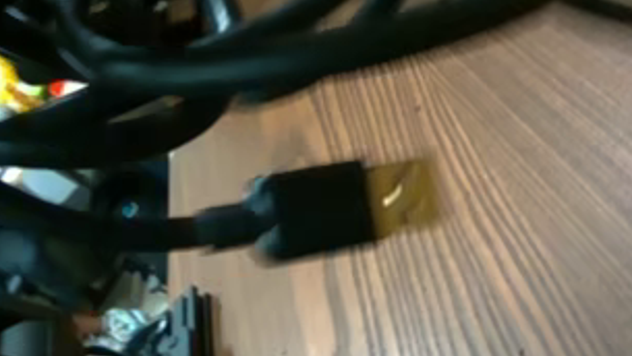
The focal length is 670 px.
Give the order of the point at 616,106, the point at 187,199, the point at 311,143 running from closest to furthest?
the point at 616,106 → the point at 311,143 → the point at 187,199

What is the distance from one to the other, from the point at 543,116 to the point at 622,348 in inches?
5.47

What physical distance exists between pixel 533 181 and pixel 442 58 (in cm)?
14.5

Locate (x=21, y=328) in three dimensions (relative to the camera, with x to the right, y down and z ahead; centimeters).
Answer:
(-16.3, 8.4, 35.3)

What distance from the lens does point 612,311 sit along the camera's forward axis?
11.41 inches

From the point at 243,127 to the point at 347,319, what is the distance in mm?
306

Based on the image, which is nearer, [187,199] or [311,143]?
[311,143]

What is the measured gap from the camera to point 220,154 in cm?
66.7

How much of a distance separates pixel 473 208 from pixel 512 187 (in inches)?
0.95

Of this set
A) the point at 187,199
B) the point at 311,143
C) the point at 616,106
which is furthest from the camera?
the point at 187,199

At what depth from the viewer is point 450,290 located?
1.169 ft

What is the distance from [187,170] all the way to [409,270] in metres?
0.380

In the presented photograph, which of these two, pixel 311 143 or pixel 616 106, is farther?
pixel 311 143

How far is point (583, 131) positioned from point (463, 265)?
0.289 feet

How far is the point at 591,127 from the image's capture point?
350 mm

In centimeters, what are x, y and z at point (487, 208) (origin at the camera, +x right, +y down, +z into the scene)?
(8.8, 1.6, 37.0)

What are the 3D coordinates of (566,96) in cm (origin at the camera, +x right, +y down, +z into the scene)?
(12.8, -4.3, 37.3)

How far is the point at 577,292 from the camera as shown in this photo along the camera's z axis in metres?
0.306

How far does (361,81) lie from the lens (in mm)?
539

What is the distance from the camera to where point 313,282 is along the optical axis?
44.3 centimetres

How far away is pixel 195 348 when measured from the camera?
47.0 cm

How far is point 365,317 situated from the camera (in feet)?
1.283

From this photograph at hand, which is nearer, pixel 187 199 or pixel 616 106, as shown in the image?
pixel 616 106
